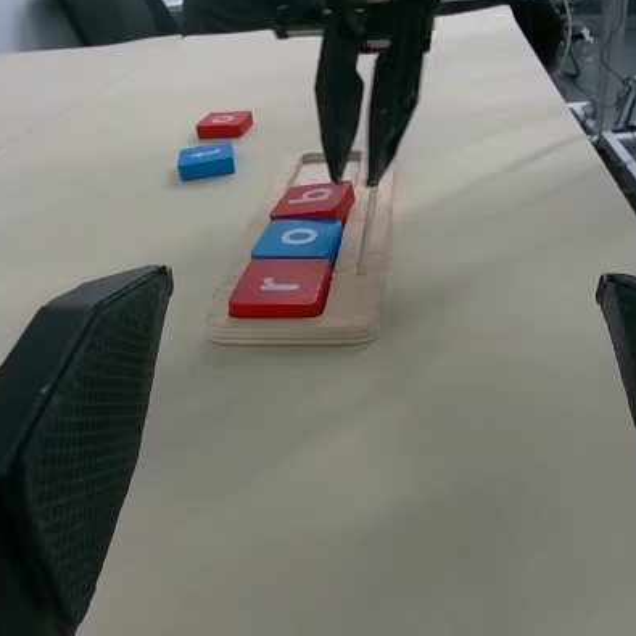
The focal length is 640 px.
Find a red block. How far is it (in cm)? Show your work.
Position in the image: (274, 289)
Opposite edges: (235, 289), (329, 289)
Span in pixels = 329 - 235 = 94 px
Real span ≈ 3.6 cm
Depth = focal length * real span / span in pixels = 640 * 3.6 / 94 = 24.5 cm
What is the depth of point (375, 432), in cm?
18.8
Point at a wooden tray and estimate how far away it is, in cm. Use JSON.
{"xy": [350, 321], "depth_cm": 22.6}
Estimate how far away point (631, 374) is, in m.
0.093
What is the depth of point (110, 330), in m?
0.077
